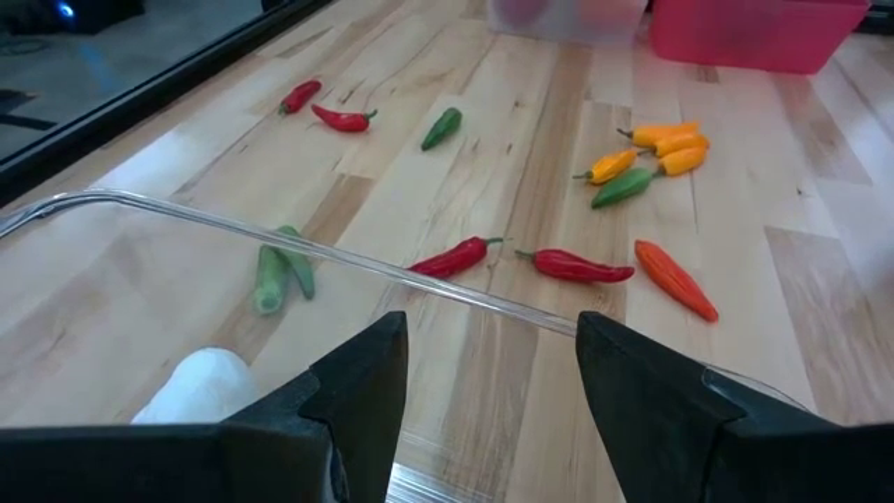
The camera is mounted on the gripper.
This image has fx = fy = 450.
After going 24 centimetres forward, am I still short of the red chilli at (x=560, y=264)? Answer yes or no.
no
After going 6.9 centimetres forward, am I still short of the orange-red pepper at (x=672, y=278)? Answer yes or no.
yes
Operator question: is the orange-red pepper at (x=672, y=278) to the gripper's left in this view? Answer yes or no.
no
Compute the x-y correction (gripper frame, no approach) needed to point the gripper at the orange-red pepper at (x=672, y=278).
The gripper should go 11 centimetres to the right and 4 centimetres down.
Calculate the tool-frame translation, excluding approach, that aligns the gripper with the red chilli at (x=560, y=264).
To line the gripper up with the red chilli at (x=560, y=264) in its own frame, it should move 5 centimetres to the right and 4 centimetres down.
